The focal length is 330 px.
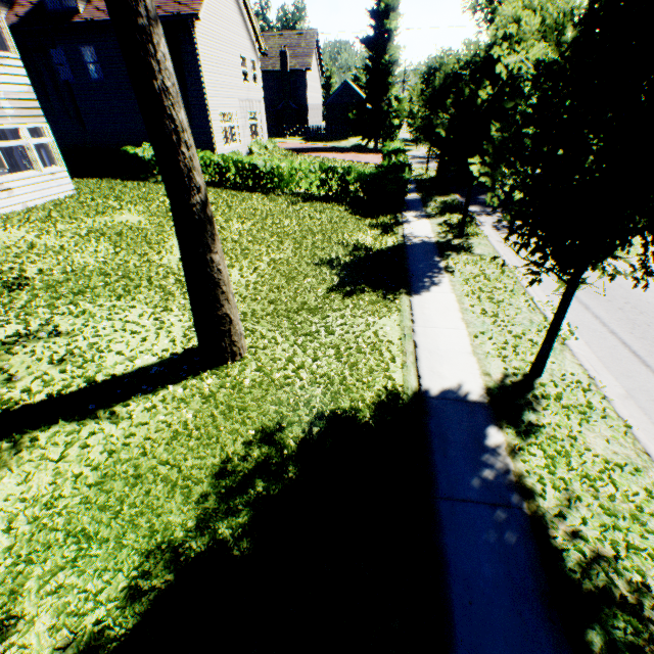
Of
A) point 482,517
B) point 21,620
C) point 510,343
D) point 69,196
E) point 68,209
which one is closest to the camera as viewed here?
point 21,620

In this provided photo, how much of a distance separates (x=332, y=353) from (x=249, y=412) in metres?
2.17

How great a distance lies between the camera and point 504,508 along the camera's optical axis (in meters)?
4.08

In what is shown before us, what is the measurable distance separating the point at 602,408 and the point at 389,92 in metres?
40.0

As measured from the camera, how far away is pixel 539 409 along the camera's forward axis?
5.39 m

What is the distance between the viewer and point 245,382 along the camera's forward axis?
5695mm

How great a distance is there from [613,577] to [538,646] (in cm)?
119

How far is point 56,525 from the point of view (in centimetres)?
363

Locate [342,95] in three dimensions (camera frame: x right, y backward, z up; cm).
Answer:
(197, -4072, 2882)

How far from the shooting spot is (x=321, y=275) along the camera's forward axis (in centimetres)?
946

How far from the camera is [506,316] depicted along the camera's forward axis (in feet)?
25.5

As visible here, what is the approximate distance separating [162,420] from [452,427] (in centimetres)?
443

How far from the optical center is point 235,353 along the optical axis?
6.07 metres

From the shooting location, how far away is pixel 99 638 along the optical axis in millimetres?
2959

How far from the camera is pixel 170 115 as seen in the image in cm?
410

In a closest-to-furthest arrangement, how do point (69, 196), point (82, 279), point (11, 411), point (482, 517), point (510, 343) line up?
point (482, 517), point (11, 411), point (510, 343), point (82, 279), point (69, 196)

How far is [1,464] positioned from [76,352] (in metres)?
2.25

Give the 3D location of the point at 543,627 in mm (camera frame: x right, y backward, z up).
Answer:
(2076, -3141, -2890)

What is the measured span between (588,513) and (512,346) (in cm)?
339

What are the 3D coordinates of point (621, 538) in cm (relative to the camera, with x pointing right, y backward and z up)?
(340, -377, -243)

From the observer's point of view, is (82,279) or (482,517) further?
(82,279)

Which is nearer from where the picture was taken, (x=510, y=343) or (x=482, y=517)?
(x=482, y=517)

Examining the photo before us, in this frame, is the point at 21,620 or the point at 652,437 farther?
the point at 652,437
